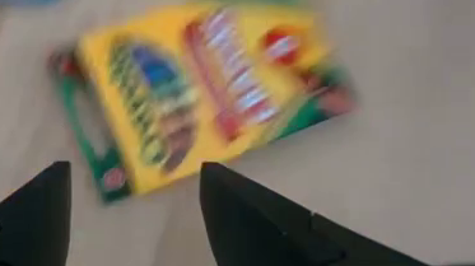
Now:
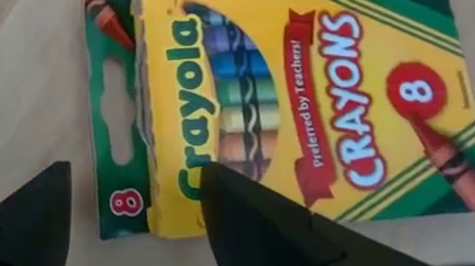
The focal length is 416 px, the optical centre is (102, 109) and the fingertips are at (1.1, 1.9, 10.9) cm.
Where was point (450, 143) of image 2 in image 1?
[314, 74]
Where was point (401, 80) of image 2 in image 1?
[270, 43]
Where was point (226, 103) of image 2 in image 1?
[160, 94]
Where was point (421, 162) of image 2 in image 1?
[300, 92]
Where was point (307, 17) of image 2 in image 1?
[196, 21]
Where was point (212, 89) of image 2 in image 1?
[148, 88]
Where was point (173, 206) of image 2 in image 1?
[142, 172]
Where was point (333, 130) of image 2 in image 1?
[231, 91]
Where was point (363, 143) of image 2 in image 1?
[254, 93]
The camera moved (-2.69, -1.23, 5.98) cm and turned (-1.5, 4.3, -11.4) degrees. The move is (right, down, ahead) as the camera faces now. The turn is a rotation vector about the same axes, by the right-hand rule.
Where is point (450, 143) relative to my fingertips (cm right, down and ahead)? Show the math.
Same point in image 1: (314, 74)
Lens distortion: small
With the camera's turn undone = (314, 74) rotated by (1.5, -4.3, 11.4) degrees = (280, 103)
Shift in x = 280 − 450 = -170 px
Pixels from centre = 280 − 102 = 178 px
Depth = (focal length × move right − pixels from centre × move ahead) ÷ shift = (416 × (-2.69) − 178 × 5.98) ÷ (-170) = (-1119.04 − 1064.44) ÷ (-170) = -2183.48 ÷ (-170) = 12.8 cm
Right of the camera = (x − centre x) × depth ÷ focal length = (450 − 102) × 12.8 ÷ 416 = 10.7 cm
Down from the camera = (y − centre y) × depth ÷ focal length = (143 − 109) × 12.8 ÷ 416 = 1.0 cm
From the fingertips = (right, down, depth) − fingertips = (10.7, 1.0, 12.8) − (1.1, 1.9, 10.9) = (9.6, -0.9, 1.9) cm
Between the fingers? no
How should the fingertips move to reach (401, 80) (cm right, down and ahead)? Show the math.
Same point in image 1: (270, 43)
Lens distortion: small
With the camera's turn undone = (270, 43) rotated by (1.5, -4.3, 11.4) degrees = (246, 65)
Shift in x = 246 − 401 = -155 px
Pixels from centre = 246 − 102 = 144 px
Depth = (focal length × move right − pixels from centre × move ahead) ÷ shift = (416 × (-2.69) − 144 × 5.98) ÷ (-155) = (-1119.04 − 861.12) ÷ (-155) = -1980.16 ÷ (-155) = 12.8 cm
Right of the camera = (x − centre x) × depth ÷ focal length = (401 − 102) × 12.8 ÷ 416 = 9.2 cm
Down from the camera = (y − centre y) × depth ÷ focal length = (80 − 109) × 12.8 ÷ 416 = -0.9 cm
From the fingertips = (right, down, depth) − fingertips = (9.2, -0.9, 12.8) − (1.1, 1.9, 10.9) = (8.1, -2.8, 1.9) cm
Between the fingers? no
